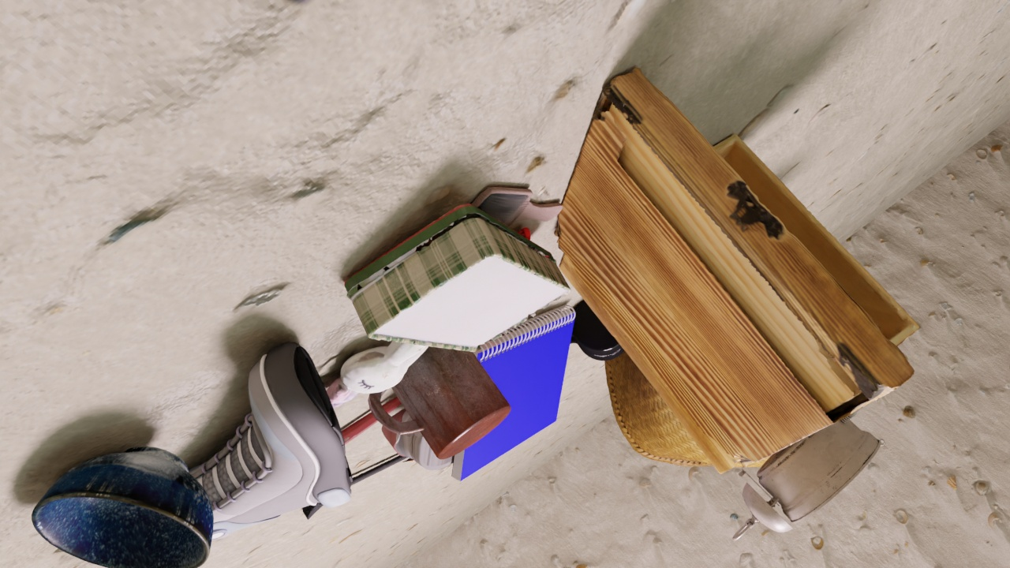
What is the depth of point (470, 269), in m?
0.552
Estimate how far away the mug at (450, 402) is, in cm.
70.9
